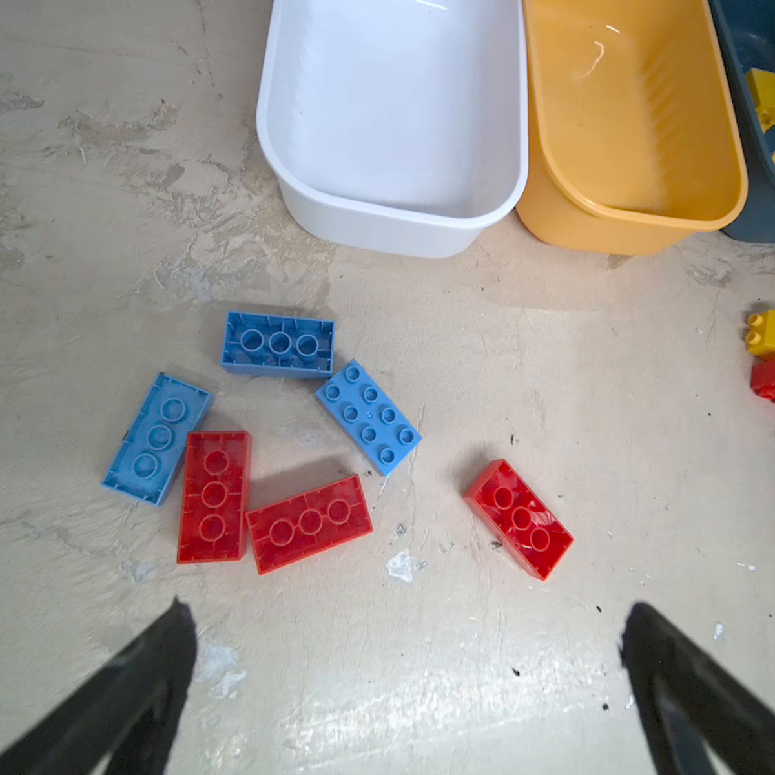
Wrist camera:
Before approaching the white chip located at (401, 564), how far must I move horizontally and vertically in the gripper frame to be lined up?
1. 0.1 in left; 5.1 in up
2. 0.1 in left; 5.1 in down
2

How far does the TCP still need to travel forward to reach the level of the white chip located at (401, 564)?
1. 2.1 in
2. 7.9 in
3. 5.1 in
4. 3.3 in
3

